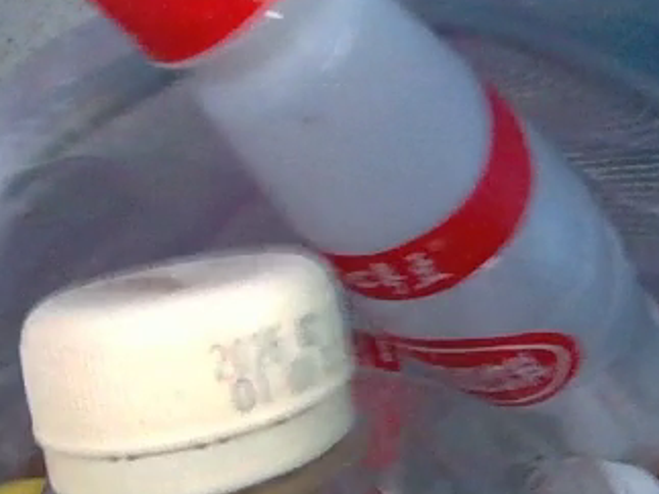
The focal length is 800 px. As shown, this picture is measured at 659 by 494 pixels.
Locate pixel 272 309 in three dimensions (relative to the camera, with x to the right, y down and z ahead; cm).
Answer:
(-0.6, 0.6, 8.2)

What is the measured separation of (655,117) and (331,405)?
133 millimetres

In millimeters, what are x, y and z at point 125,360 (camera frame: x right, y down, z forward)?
(-19, 11, 76)

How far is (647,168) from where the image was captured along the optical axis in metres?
0.195

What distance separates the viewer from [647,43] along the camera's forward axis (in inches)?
6.62

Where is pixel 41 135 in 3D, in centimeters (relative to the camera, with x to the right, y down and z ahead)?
(-3.9, -1.5, 11.0)

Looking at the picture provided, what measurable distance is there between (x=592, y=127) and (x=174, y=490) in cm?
14.3

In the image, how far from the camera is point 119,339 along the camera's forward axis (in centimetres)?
7.7

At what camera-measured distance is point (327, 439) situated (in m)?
0.083

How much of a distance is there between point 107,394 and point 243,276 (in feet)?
0.059

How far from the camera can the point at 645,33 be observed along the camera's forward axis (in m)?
0.166

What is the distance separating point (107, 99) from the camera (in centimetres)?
11.4

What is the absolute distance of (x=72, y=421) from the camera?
0.078 metres

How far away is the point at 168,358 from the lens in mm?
77

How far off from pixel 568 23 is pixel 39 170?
0.109 meters

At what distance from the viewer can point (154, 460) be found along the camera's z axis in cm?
7.6
